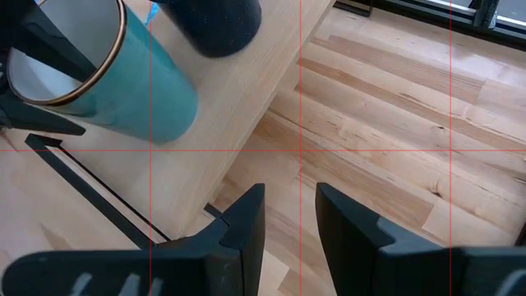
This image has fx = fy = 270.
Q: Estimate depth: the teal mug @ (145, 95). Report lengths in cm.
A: Roughly 20.3cm
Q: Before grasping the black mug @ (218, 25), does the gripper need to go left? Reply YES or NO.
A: YES
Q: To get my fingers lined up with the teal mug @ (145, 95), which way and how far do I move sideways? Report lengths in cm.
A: Left by 10.5cm
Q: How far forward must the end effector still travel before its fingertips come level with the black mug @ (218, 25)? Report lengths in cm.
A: Roughly 16.9cm
